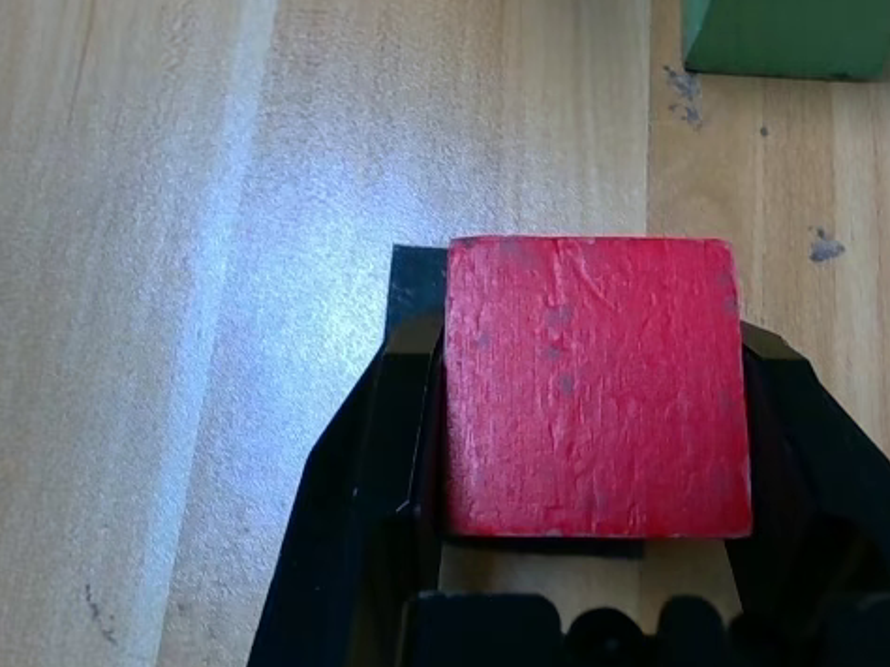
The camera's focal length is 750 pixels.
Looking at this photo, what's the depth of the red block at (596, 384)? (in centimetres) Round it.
about 10 cm

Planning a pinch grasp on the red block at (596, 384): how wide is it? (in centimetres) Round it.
about 4 cm

